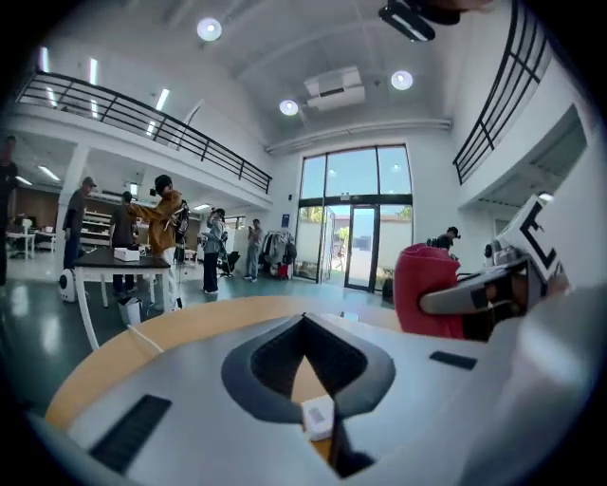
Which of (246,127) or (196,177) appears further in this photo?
(246,127)

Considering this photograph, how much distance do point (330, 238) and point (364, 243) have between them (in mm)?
1078

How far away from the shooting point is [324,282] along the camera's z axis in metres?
4.495

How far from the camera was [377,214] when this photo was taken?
12.573ft

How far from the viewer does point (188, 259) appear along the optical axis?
4.177 metres

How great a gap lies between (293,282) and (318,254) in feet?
3.805

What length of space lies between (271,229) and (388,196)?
12.693 feet

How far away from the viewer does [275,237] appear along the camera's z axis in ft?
14.944

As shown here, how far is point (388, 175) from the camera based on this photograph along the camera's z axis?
144.01 inches

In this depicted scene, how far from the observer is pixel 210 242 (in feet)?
7.623

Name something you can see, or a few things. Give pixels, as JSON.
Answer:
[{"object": "railed mezzanine", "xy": [141, 119]}, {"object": "table", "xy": [100, 259]}]

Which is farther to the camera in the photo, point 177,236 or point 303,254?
point 303,254

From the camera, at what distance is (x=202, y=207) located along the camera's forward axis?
4.284 m

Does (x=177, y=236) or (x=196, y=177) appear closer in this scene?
(x=177, y=236)

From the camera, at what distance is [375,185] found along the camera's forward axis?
384.1 cm

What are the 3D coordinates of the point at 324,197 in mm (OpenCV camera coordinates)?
(713, -1492, 4497)

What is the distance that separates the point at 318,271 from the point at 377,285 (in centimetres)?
180.3

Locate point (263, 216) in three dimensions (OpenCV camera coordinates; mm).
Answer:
(-1450, -985, 5084)
